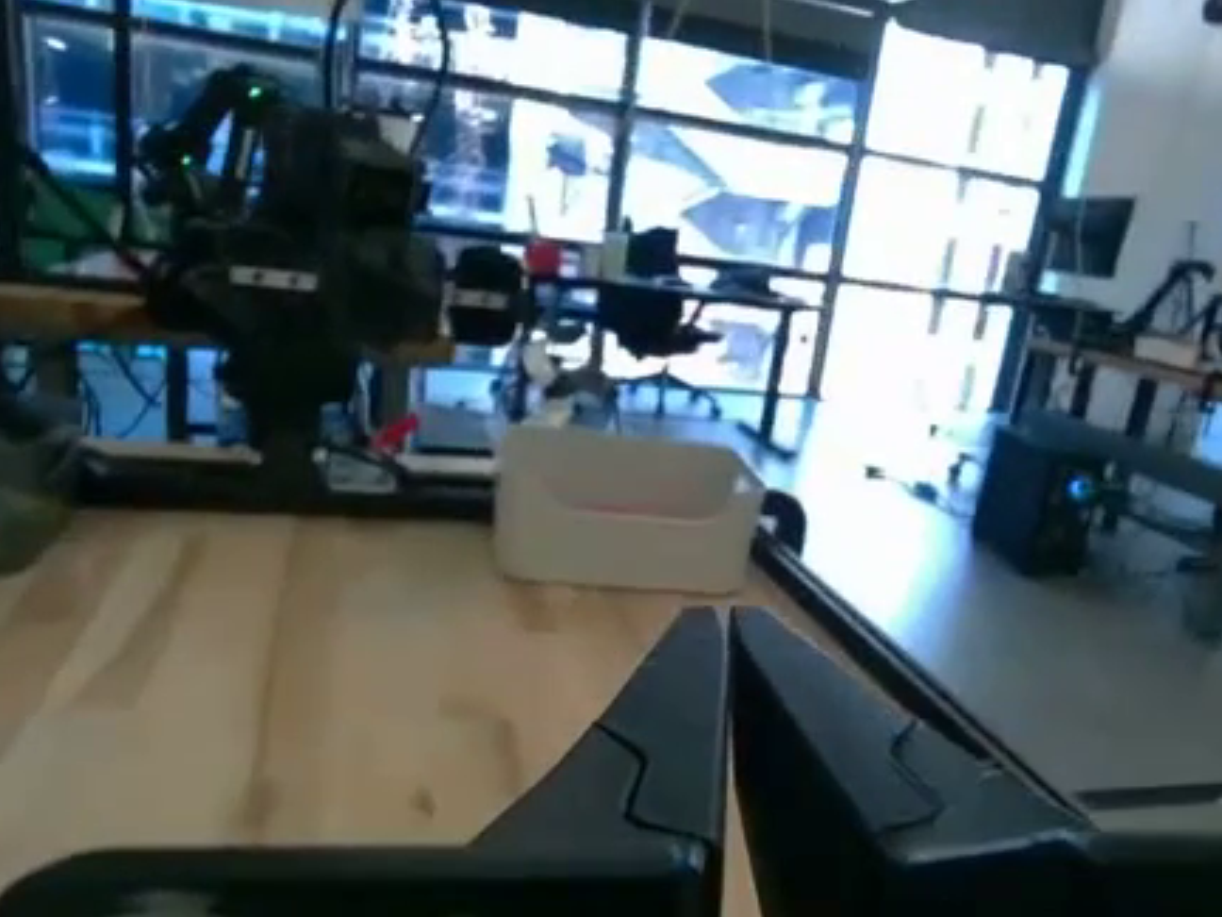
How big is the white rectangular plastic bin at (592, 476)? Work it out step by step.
Physical span ≈ 18.7 cm
Edges: (495, 499), (757, 521)
Span in the image = √((757 - 495)² + (521 - 499)²) = 263 px
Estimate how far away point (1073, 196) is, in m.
4.161
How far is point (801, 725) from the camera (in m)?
0.076
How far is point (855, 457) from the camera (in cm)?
476.5
